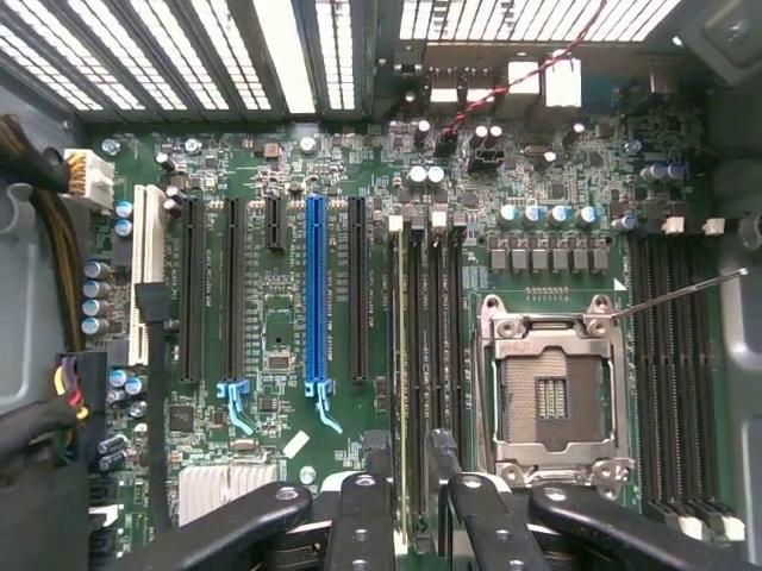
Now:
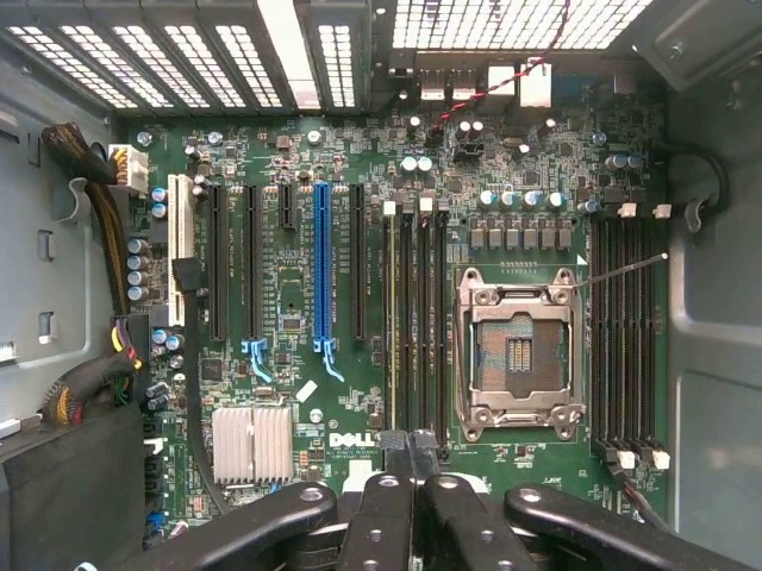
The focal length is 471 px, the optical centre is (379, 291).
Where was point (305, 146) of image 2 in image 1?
[297, 156]
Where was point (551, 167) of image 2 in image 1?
[580, 179]
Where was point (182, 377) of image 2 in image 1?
[145, 428]
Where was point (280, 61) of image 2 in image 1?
[268, 49]
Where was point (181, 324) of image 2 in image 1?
[144, 362]
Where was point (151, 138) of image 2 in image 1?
[119, 146]
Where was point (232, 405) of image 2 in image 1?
[205, 462]
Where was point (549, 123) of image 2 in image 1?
[577, 128]
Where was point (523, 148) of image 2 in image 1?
[549, 155]
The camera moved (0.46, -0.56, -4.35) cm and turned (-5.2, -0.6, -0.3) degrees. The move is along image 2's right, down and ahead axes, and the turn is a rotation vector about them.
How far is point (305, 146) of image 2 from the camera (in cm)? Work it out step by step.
Match in image 1: (297, 156)
Lens distortion: small
Corrected for the turn = (297, 156) rotated by (5.2, 0.6, 0.3) degrees = (300, 108)
Parallax in y = 108 - 146 = -38 px
Pixels from centre = 108 - 291 = -183 px
Depth = (focal length · move down - pixels from centre · move ahead) / parallax = (471 · (-0.56) - (-183) · (-4.35)) / (-38) = (-263.76 - 796.05) / (-38) = -1059.81 / (-38) = 27.9 cm
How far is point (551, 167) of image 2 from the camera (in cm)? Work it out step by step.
Match in image 1: (580, 179)
Lens distortion: small
Corrected for the turn = (580, 179) rotated by (5.2, 0.6, 0.3) degrees = (592, 133)
Parallax in x = 592 - 551 = 41 px
Pixels from centre = 592 - 379 = 213 px
Depth = (focal length · move right - pixels from centre · move ahead) / parallax = (471 · 0.46 - 213 · (-4.35)) / 41 = (216.66 - (-926.55)) / 41 = 1143.21 / 41 = 27.9 cm
